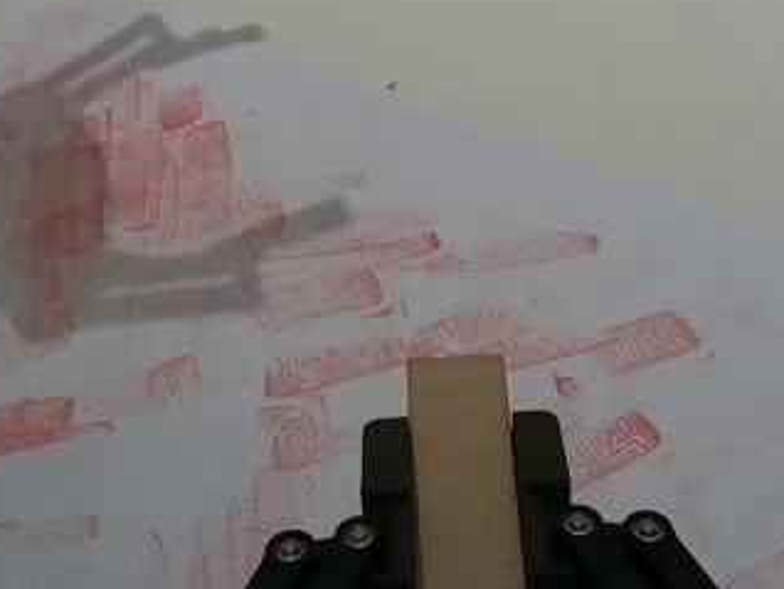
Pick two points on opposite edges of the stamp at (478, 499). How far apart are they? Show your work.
Actual span ~ 1.7 cm
Edge pixels: (414, 503), (520, 498)
Span in the image = sqrt((520 - 414)**2 + (503 - 498)**2) = 106 px
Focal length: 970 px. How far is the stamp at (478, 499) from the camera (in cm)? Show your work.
Distance from the camera = focal length * actual span / span in the image = 970 * 1.7 / 106 = 15.6 cm
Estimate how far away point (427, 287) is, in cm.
23.2
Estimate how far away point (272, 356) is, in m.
0.223
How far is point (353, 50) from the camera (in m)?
0.291
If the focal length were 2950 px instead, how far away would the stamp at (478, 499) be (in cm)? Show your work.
Distance from the camera = focal length * actual span / span in the image = 2950 * 1.7 / 106 = 47.3 cm
